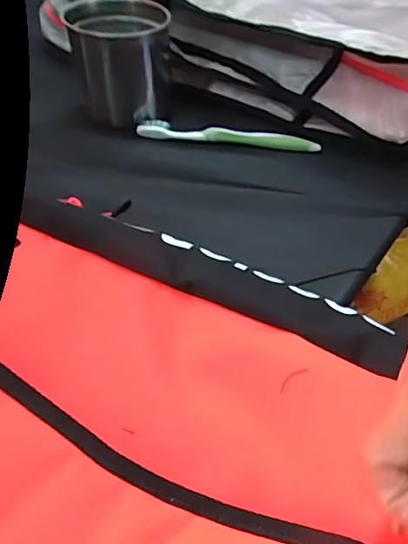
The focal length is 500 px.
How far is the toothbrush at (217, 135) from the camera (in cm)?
52.2
